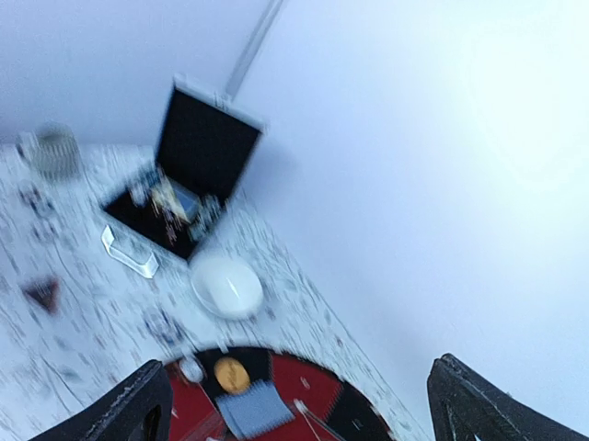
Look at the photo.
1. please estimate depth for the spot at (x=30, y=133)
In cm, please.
53.0 centimeters from the camera.
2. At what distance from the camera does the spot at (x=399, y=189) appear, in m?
Its depth is about 0.510 meters.
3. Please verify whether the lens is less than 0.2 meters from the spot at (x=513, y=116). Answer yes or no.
no
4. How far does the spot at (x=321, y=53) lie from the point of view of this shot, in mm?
The spot at (x=321, y=53) sits about 596 millimeters away.
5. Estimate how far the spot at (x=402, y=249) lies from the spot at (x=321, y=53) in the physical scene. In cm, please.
Estimated: 42.7 centimeters.
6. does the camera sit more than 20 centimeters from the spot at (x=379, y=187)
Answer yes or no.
yes
